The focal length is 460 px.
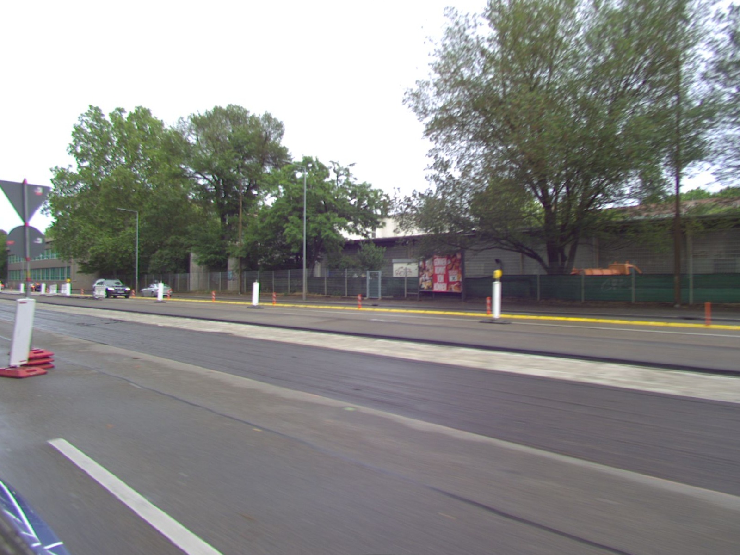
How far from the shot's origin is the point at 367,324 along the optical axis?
46.9 feet

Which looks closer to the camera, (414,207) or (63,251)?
(414,207)

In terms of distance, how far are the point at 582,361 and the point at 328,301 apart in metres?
31.8

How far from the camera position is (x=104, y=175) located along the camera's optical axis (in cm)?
7159

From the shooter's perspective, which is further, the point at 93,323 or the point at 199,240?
the point at 199,240

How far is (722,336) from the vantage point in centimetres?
1086

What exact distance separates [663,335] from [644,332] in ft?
2.39

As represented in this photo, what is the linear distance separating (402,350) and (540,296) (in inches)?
746

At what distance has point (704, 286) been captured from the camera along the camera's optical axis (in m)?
21.5

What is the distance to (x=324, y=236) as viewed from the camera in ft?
122

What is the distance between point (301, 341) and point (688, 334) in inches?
388

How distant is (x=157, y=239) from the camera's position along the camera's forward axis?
61784 millimetres

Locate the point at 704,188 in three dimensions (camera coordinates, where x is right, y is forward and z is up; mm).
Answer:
(14359, 19434, 3703)

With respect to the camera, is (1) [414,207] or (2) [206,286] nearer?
(1) [414,207]

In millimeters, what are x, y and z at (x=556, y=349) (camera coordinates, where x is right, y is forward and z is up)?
(3720, 9112, -1399)

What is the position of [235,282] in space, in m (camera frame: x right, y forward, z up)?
(-14.65, 50.89, -0.56)

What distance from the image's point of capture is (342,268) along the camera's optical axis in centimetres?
3785

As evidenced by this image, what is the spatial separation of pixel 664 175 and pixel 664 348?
13.4m

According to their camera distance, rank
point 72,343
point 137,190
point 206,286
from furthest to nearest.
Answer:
1. point 137,190
2. point 206,286
3. point 72,343

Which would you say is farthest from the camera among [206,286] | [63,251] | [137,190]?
[63,251]

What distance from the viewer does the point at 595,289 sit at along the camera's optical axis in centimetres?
2468

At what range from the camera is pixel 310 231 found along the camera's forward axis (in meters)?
37.4

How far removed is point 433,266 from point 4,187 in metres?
25.7
